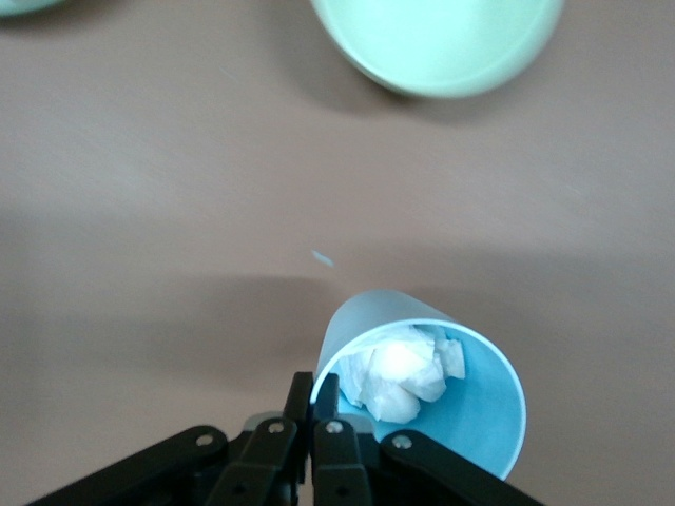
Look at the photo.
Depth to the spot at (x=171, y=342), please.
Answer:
~0.272 m
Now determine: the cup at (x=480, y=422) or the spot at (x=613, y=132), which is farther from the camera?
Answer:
the spot at (x=613, y=132)
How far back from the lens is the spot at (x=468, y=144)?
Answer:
~0.272 m
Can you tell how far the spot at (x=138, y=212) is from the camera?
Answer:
~0.262 m
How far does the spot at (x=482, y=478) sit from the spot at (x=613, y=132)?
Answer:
~0.274 m
